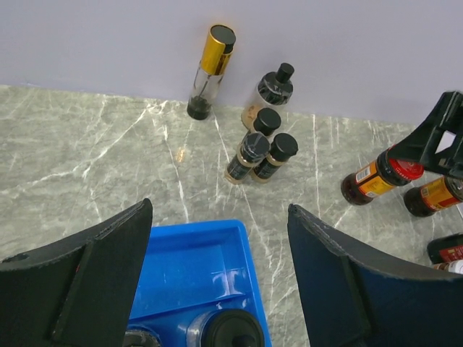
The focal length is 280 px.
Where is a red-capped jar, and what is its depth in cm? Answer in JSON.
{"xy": [385, 173], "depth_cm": 46.7}
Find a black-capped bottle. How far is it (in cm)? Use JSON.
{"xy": [283, 148], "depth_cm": 42.5}
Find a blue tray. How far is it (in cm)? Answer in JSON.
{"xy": [198, 270], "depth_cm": 40.5}
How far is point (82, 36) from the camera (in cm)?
39.6
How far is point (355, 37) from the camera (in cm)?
46.6
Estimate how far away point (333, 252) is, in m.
0.084
